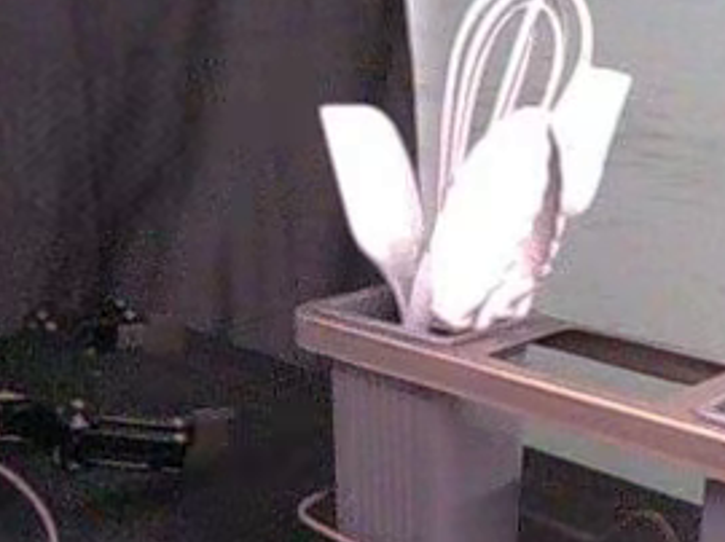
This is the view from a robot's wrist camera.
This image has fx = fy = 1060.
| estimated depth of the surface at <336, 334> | 36.3 centimetres |
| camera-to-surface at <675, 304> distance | 90.7 centimetres |
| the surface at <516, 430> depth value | 37.0 centimetres |
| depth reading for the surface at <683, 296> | 89.9 centimetres |
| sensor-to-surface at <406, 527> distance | 36.7 centimetres |
